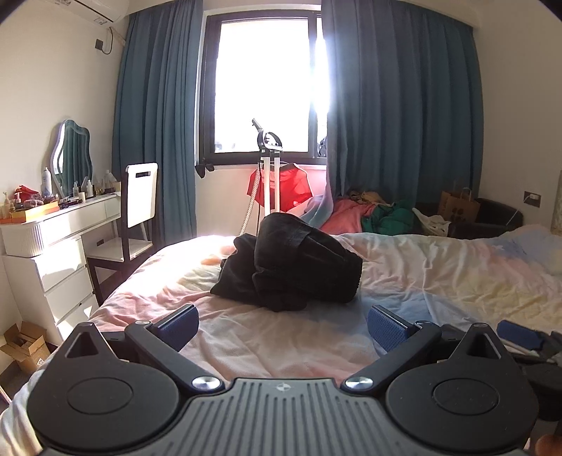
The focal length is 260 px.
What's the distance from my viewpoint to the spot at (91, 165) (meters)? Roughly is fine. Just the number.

1.5

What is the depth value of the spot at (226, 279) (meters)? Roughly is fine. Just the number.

0.6

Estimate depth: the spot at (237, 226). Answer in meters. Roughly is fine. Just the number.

2.0

